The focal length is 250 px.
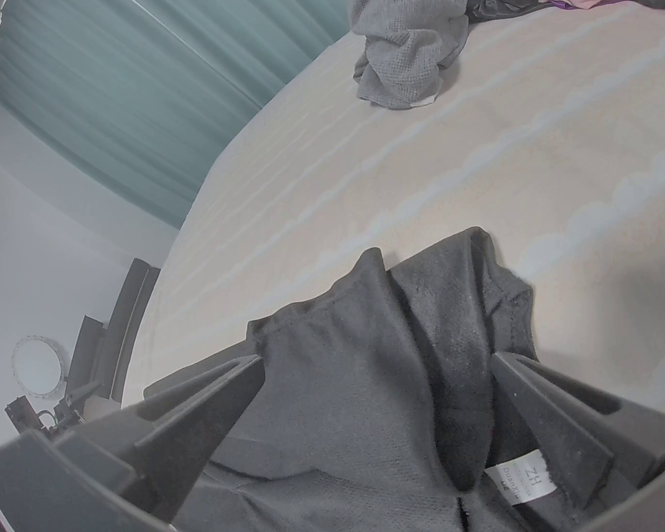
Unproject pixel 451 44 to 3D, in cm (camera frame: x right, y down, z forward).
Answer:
(11.9, -23.2, 18.3)

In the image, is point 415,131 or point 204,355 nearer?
point 415,131

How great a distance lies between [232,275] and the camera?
1.101 feet

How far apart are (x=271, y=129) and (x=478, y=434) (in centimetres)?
71.6

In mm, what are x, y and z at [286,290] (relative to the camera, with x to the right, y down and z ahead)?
(-41, 22, 227)

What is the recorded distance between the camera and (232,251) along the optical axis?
37.6 cm

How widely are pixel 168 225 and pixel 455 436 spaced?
2.76 metres

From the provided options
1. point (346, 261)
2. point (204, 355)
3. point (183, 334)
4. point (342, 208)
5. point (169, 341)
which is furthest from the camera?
point (169, 341)

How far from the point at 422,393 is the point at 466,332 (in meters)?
0.03

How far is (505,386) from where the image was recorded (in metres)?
0.07

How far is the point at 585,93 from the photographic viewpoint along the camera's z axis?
0.281ft

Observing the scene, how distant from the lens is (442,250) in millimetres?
116

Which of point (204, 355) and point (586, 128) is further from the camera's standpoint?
point (204, 355)

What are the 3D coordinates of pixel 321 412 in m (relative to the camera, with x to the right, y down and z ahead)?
(-0.008, 0.078, 0.125)

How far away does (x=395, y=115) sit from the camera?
22.3cm

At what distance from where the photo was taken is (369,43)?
21.5cm

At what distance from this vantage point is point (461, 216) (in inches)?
5.15

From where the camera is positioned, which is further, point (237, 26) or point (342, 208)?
point (237, 26)

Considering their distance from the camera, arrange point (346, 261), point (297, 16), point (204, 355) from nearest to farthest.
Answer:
point (346, 261) < point (204, 355) < point (297, 16)

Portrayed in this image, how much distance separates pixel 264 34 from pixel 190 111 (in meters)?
0.70

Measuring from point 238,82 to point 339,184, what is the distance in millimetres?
1475

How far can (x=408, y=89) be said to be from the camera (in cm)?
18.7

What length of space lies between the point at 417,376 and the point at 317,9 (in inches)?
59.31
